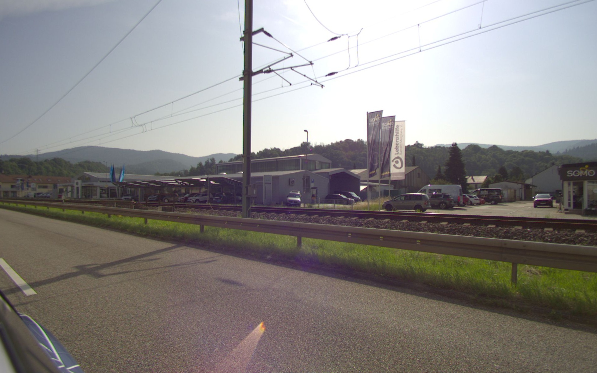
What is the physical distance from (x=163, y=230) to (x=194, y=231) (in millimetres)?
1474

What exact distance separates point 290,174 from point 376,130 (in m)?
18.1

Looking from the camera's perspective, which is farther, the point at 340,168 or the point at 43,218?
the point at 340,168

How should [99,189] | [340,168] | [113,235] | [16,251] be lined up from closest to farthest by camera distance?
[16,251] < [113,235] < [340,168] < [99,189]

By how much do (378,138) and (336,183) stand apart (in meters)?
36.7

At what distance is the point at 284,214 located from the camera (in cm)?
1402

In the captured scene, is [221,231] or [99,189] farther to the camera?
[99,189]

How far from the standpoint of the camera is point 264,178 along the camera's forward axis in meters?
43.5

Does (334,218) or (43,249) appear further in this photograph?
(334,218)

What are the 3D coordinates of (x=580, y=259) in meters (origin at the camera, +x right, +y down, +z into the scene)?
(3.55, 0.88, 3.83)

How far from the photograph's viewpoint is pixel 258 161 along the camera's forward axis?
62.2m

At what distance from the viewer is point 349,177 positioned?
62.6m

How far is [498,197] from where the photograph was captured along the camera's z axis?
48.0m

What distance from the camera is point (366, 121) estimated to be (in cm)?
2906

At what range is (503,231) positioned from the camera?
312 inches

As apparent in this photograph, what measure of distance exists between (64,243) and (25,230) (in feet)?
16.9

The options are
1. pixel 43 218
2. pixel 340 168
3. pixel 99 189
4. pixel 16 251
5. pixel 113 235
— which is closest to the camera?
pixel 16 251

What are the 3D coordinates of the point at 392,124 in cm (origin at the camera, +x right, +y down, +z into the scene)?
(951, -568, 2994)

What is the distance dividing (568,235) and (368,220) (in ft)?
16.9

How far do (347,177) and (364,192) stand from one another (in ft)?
21.6

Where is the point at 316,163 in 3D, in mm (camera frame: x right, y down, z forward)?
(4305, -3975, 59413)

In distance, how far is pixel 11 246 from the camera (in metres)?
8.79

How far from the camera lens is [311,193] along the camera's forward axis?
1804 inches
